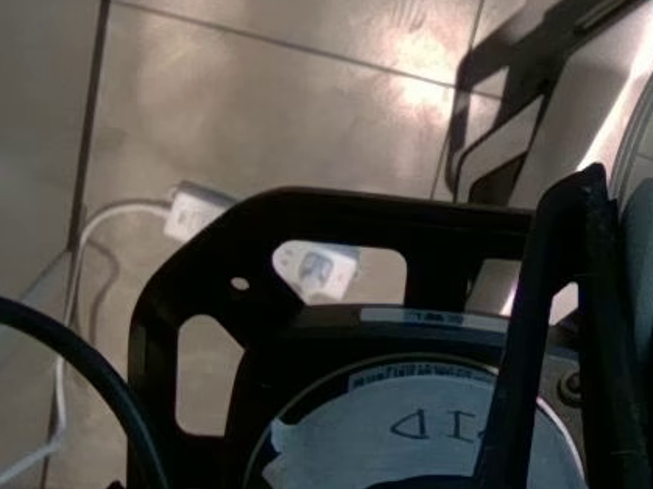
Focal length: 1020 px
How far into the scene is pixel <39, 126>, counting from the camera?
Roughly 931 millimetres.
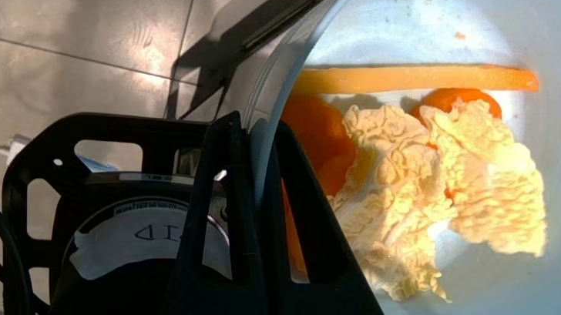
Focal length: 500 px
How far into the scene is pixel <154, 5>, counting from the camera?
Roughly 879 millimetres.
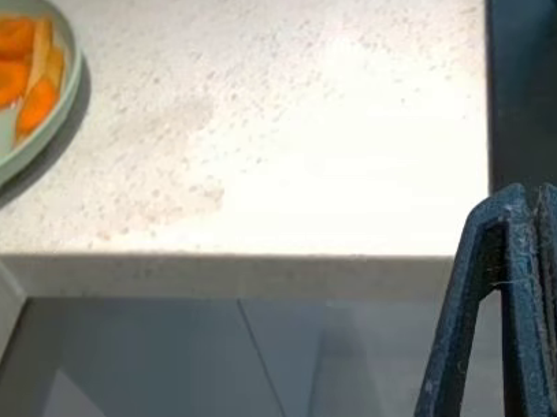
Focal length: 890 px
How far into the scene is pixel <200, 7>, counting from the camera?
Roughly 584 millimetres.
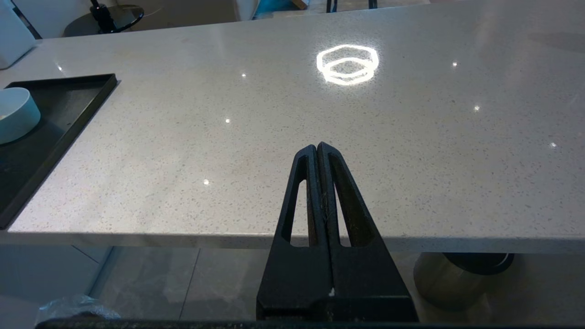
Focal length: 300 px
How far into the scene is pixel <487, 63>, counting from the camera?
Roughly 498 millimetres.
